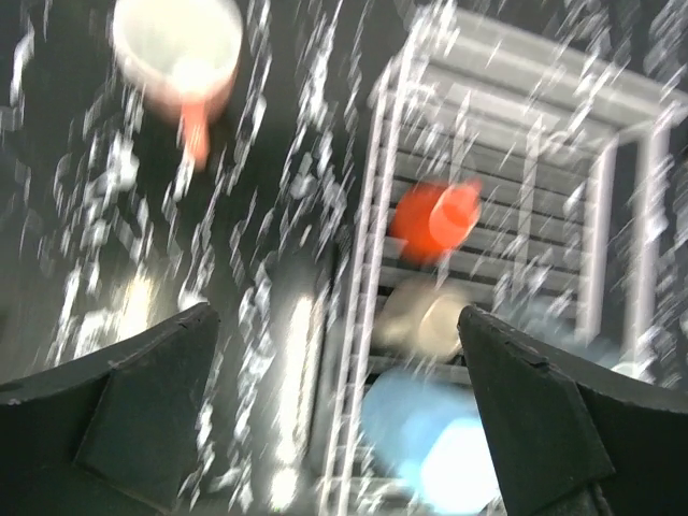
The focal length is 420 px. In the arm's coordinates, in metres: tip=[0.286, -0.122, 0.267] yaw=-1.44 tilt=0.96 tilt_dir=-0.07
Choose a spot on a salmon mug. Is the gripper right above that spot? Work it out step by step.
Salmon mug: pixel (177, 48)
Spot straight below the gripper: (268, 299)
Gap right in the picture: about -0.080 m
Gap up in the picture: about 0.190 m
Picture right, in the arm's axes = (cos(yaw), sin(yaw)) = (cos(-1.44), sin(-1.44)) = (0.130, -0.991)
Picture up, in the arm's axes = (-sin(yaw), cos(yaw)) = (0.991, 0.130)
Move = gap right * picture right + gap up * picture up = -0.080 * (0.130, -0.991) + 0.190 * (0.991, 0.130) = (0.178, 0.104) m
Goal = tip + move = (0.286, -0.122) + (0.178, 0.104) = (0.464, -0.018) m
Distance to move = sqrt(0.178^2 + 0.104^2) = 0.206 m
Lined up (within 0.02 m)? 0.206 >= 0.02, so no
